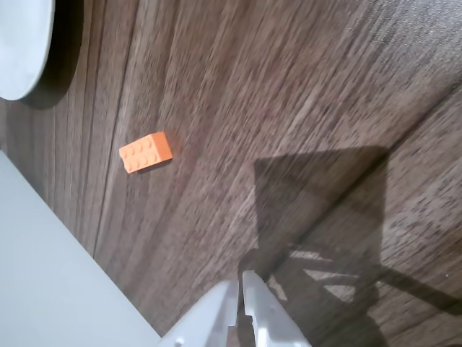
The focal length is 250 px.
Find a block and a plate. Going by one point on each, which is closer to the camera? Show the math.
Block: pixel (146, 152), depth ≈ 15.1 cm
Plate: pixel (22, 43), depth ≈ 21.2 cm
Comparison: 15.1 < 21.2
Answer: block
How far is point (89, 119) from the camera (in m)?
0.20
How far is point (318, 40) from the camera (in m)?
0.09
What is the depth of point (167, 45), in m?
0.13
